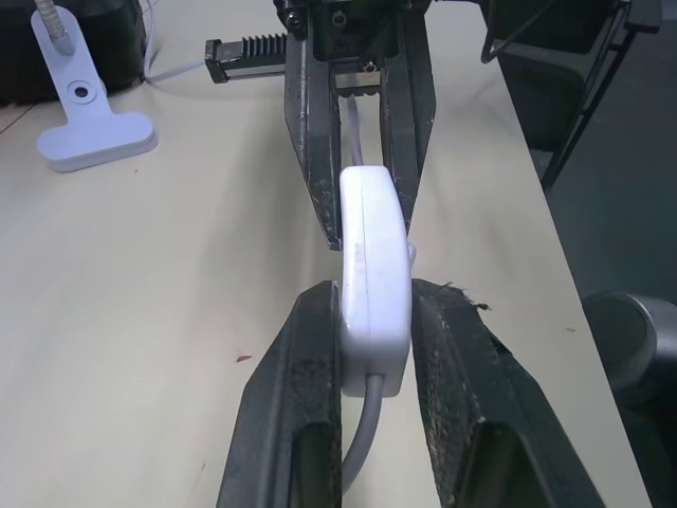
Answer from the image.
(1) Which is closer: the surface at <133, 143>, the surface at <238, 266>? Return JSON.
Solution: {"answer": "surface at <238, 266>"}
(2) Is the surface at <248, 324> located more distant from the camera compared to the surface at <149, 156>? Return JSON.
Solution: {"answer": false}
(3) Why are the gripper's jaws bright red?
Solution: They aren't red; they're black.
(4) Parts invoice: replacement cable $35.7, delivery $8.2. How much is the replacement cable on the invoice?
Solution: $35.7
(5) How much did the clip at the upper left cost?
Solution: The photo can't tell me that.
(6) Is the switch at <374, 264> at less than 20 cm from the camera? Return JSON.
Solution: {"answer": true}
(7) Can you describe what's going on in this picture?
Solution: Two pairs of dark gripper jaws, one near the camera and one opposite, are at either end of a white plastic piece with a grey cord. They are above a pale tabletop, with a white clip and a black object at the upper left. A dark floor and some dark furniture are visible on the right.
